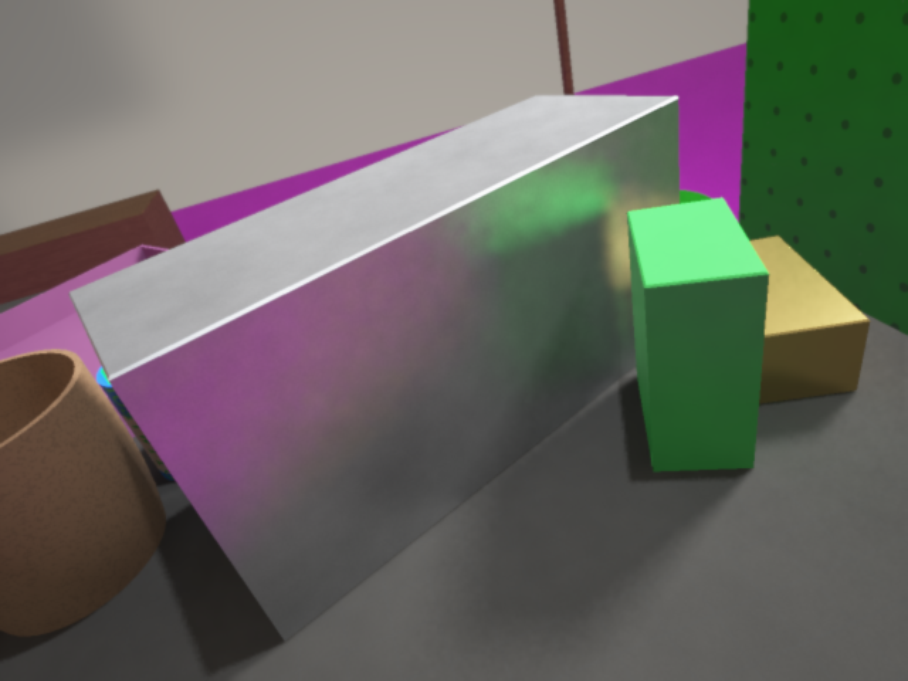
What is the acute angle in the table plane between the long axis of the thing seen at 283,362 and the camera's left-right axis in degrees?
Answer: 38°.
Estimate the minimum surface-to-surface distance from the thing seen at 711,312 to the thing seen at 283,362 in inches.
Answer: 0.2 inches.
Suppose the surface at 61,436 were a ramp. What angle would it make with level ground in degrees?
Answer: 90°.
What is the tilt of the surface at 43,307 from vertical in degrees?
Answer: 0°.
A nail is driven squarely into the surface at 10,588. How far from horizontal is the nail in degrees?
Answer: 6°.
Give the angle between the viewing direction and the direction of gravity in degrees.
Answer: 58°.
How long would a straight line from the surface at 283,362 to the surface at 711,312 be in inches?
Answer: 5.7 inches.
